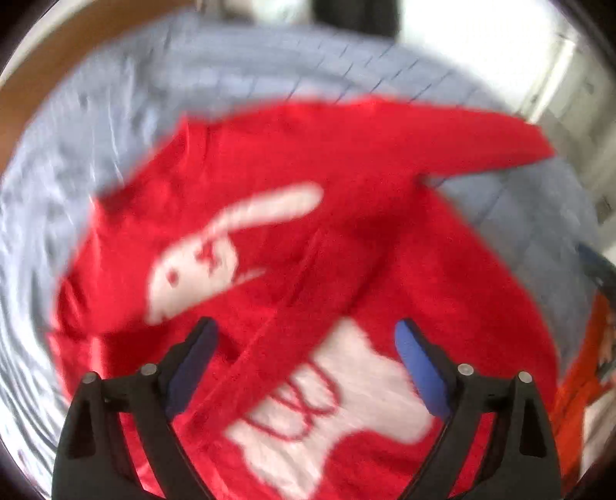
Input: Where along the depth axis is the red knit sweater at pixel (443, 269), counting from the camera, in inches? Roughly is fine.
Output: About 7 inches.
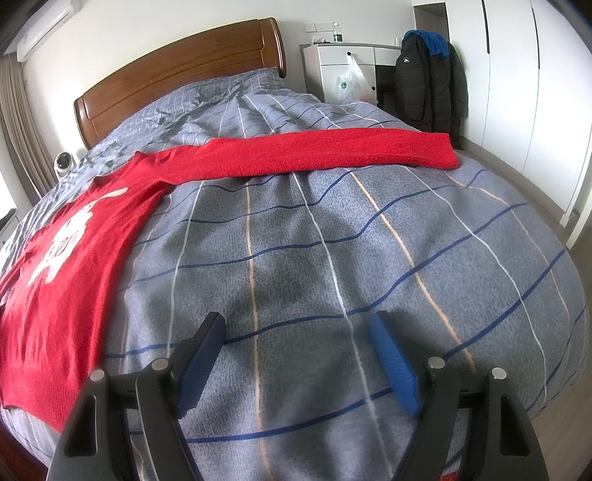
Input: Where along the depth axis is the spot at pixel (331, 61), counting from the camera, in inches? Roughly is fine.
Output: About 47 inches.
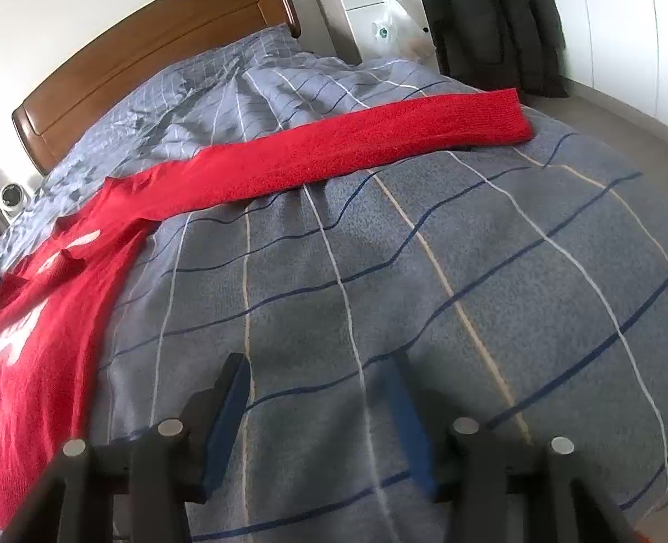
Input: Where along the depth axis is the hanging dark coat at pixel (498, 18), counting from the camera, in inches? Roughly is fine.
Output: About 43 inches.
